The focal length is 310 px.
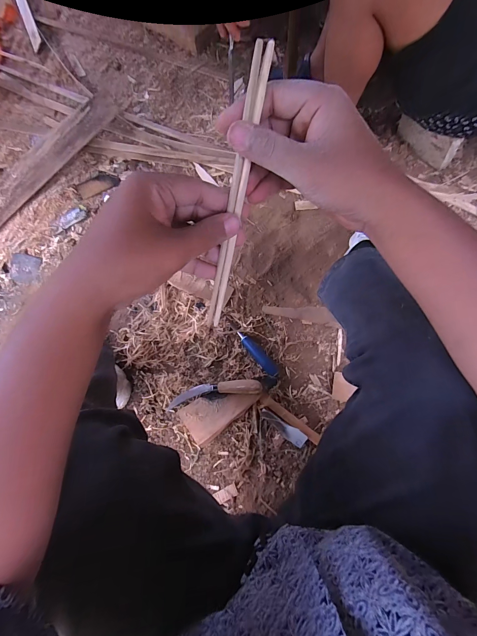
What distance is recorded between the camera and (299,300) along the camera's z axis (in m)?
0.753

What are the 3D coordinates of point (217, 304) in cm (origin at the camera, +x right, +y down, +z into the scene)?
(-1.9, -1.2, 28.0)

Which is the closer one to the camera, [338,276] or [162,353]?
[338,276]

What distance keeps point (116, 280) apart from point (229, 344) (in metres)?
0.508

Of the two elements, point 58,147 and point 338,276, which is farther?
point 58,147

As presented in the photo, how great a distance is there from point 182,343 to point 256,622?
0.520 metres

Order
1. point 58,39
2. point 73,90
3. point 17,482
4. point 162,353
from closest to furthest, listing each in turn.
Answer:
point 17,482 → point 162,353 → point 73,90 → point 58,39

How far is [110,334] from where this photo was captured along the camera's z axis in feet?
2.429

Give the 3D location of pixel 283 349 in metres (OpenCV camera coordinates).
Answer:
(0.104, 0.072, 0.707)

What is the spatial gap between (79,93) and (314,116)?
1147 mm

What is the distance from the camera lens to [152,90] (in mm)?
1006

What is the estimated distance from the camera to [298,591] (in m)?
0.277

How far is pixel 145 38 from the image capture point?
1091mm

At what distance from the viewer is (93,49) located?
1.098 metres

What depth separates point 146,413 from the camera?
0.665 meters

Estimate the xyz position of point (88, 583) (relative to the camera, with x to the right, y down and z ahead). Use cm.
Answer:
(-13.6, 24.1, 28.1)

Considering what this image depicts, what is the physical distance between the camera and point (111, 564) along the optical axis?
302mm

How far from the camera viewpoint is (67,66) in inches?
42.49

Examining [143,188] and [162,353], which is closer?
[143,188]

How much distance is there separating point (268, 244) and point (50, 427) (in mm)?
680

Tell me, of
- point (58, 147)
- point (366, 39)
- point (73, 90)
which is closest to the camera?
point (366, 39)

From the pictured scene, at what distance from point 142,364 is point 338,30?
29.20 inches

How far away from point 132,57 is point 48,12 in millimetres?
489
